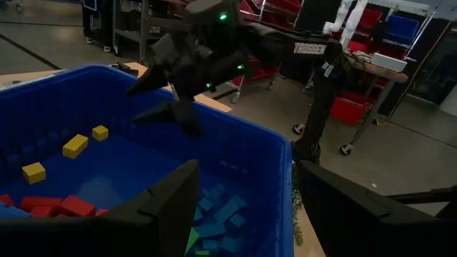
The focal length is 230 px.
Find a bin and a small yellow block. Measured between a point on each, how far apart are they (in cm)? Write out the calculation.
Bin: at (53, 108), depth ≈ 52.2 cm
Small yellow block: at (33, 171), depth ≈ 48.7 cm
Gap across the image ≈ 14.0 cm
Depth gap = 52.2 - 48.7 = 3.5 cm
Total distance = √(gap across the image² + depth gap²) = √(14.0² + 3.5²) = 14.4 cm
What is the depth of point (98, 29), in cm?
346.1
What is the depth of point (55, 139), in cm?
55.7
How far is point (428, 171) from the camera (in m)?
2.731
